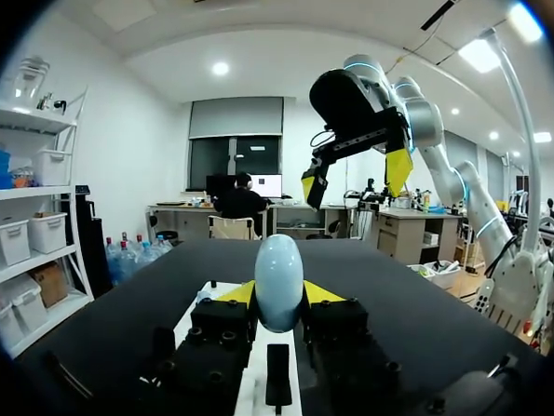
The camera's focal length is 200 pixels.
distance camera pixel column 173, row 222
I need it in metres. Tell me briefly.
2.69 meters, roughly.
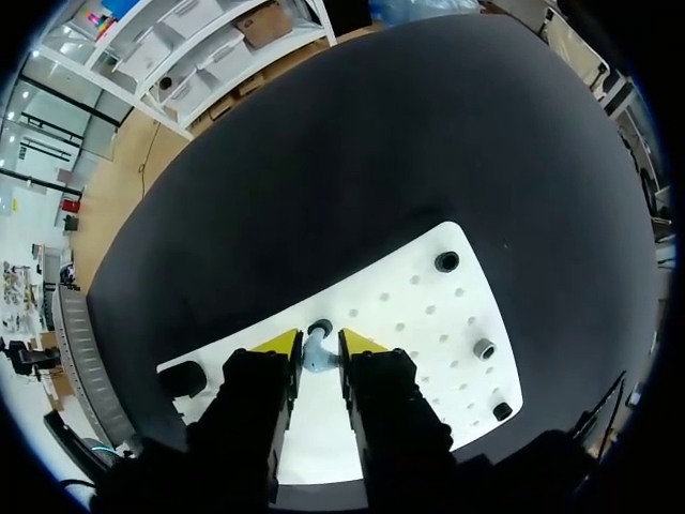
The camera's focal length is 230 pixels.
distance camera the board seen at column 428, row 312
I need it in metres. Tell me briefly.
0.12 meters, roughly.
